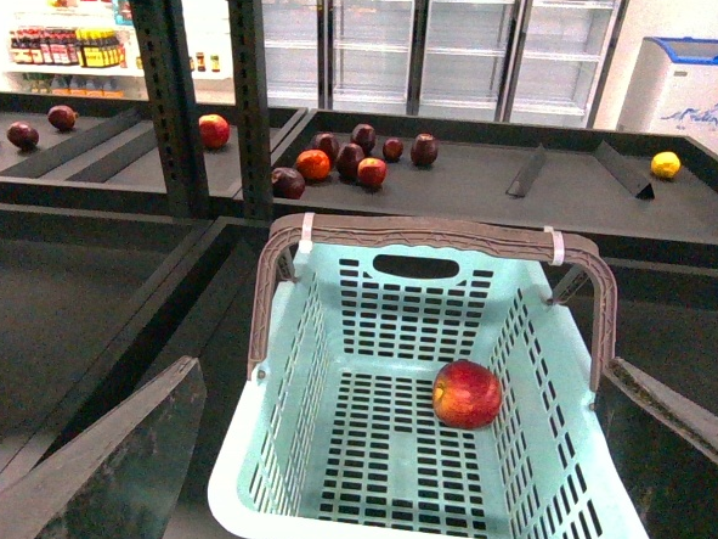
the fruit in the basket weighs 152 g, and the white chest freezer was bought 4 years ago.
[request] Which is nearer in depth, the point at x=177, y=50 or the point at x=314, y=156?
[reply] the point at x=177, y=50
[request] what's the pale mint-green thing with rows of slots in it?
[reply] it's a plastic shopping basket.
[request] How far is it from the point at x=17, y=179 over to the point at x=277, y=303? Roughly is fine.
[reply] Best guess: 89 cm.
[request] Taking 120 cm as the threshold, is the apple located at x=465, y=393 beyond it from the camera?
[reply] No.
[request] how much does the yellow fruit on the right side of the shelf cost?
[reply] can't tell from the photo
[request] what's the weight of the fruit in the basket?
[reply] 152 g
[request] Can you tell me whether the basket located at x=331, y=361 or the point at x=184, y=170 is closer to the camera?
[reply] It looks like the basket located at x=331, y=361 is nearer.
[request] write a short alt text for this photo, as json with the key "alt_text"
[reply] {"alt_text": "a basket holding one red fruit, in front of dark shelves with scattered fruit in a shop"}
